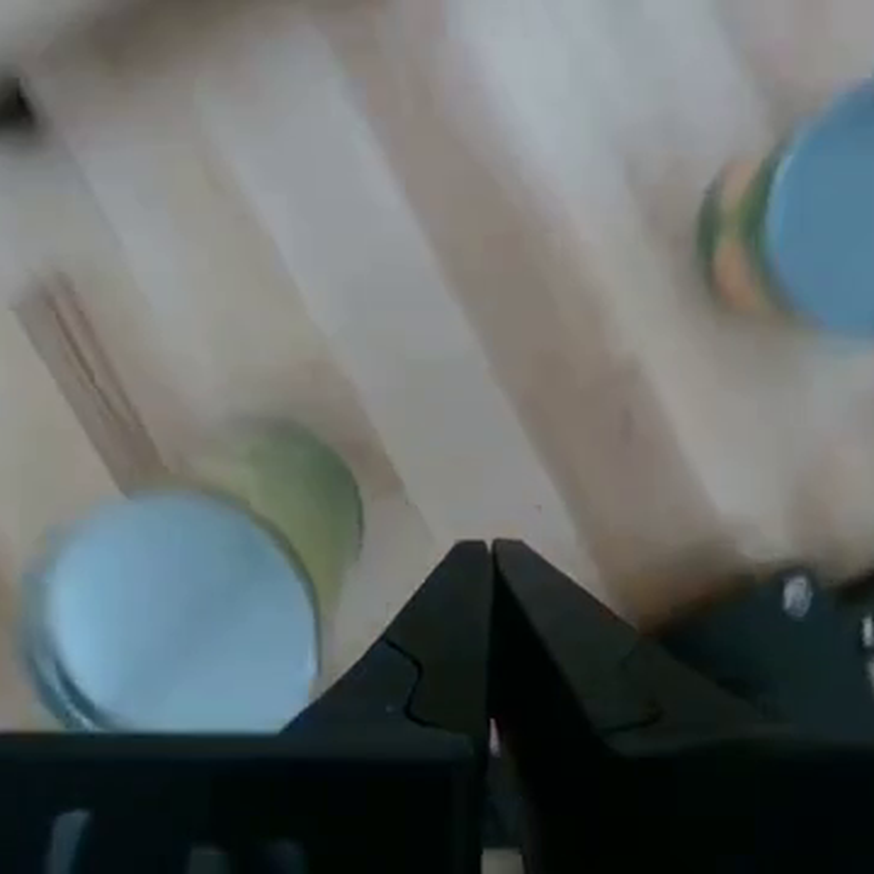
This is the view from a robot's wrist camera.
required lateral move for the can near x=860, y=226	right
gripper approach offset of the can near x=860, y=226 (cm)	10.0
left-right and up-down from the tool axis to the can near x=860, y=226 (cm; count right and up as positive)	[9.6, 3.8]
